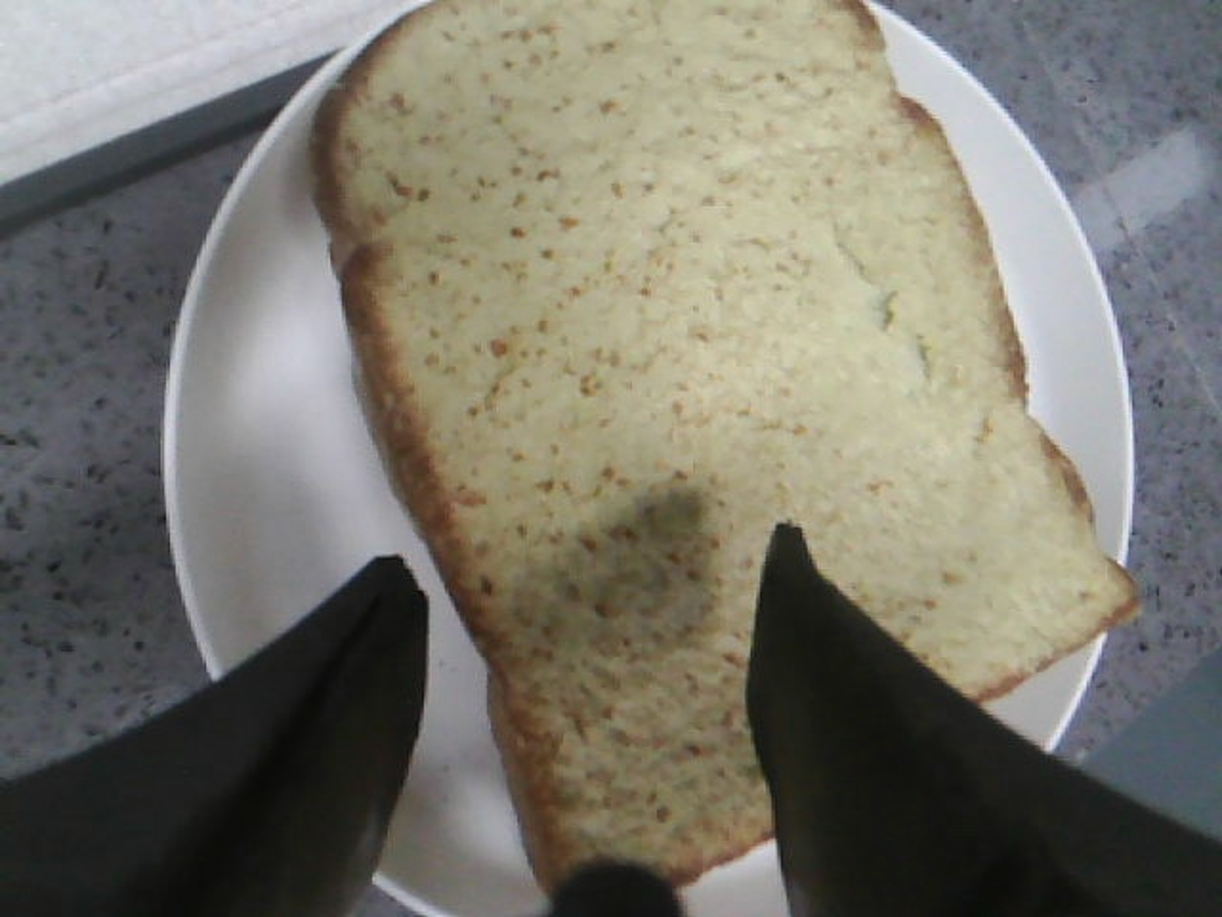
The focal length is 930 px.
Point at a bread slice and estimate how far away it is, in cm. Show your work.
Location: (663, 262)
Endpoints: (406, 505), (992, 262)
Span in the image = √((992 - 406)² + (505 - 262)²) = 634 px
Real span ≈ 11.0 cm
Depth = focal length × real span / span in the image = 930 × 11.0 / 634 = 16.1 cm
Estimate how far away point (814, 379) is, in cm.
15.7
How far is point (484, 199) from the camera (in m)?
0.143
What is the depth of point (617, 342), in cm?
14.7
